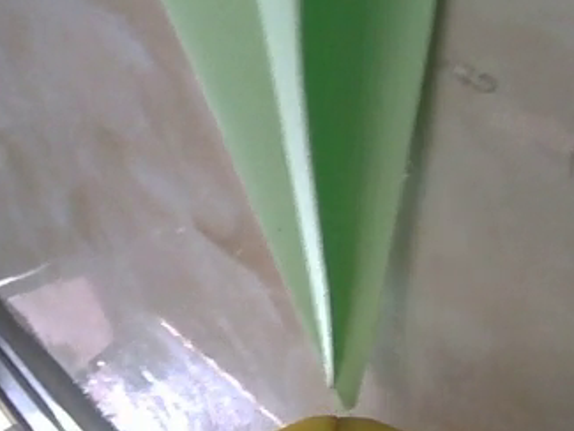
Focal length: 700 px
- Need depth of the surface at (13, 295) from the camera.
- 22.8cm.
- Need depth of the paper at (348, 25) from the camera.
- 7.1cm.
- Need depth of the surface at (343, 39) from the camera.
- 7.2cm.
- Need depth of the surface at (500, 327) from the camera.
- 7.7cm.
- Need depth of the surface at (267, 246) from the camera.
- 10.7cm.
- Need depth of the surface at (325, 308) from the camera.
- 8.8cm.
